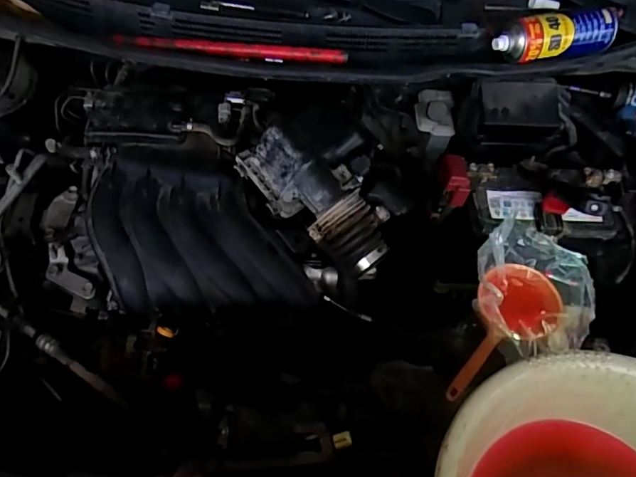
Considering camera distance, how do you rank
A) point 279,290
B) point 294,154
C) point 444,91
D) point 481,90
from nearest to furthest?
point 294,154 < point 279,290 < point 481,90 < point 444,91

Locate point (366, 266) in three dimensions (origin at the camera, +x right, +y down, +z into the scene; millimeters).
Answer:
(68, 39, 671)

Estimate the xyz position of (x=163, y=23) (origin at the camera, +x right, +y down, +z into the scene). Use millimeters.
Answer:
(-233, -324, 727)

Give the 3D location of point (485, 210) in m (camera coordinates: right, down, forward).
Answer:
(0.262, -0.044, 0.755)

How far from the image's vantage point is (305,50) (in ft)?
2.389

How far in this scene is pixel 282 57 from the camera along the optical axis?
29.00 inches

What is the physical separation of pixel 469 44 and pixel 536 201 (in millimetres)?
270

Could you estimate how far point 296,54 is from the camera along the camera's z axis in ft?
2.403

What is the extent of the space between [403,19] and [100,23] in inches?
18.64

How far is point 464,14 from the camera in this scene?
2.641 feet

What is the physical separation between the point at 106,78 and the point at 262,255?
50.7 cm

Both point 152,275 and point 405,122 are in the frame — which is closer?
point 152,275

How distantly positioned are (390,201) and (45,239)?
53.7 centimetres

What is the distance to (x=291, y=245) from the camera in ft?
2.396

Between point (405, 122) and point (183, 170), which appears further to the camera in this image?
point (405, 122)

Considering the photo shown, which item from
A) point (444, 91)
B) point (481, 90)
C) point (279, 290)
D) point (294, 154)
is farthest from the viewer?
point (444, 91)

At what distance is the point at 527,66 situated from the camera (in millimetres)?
739

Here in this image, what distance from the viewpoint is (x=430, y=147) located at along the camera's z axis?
0.904 metres

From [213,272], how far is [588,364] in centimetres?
49.5

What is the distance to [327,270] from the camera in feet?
2.465

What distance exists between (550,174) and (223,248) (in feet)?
1.819

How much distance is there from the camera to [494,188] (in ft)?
2.578

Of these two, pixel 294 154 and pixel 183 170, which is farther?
pixel 183 170
